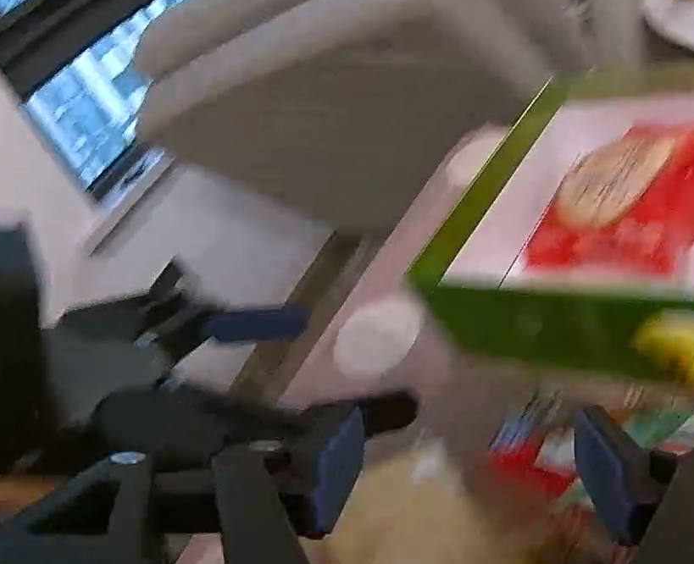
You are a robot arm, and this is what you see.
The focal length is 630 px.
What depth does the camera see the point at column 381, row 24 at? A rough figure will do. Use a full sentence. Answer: In camera coordinates, the point at column 381, row 24 has a depth of 56 cm.
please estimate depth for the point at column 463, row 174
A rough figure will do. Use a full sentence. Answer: The z-distance from the camera to the point at column 463, row 174 is 54 cm.
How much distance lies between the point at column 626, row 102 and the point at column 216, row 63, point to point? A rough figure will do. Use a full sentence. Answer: A straight line from the point at column 626, row 102 to the point at column 216, row 63 would be 51 cm long.
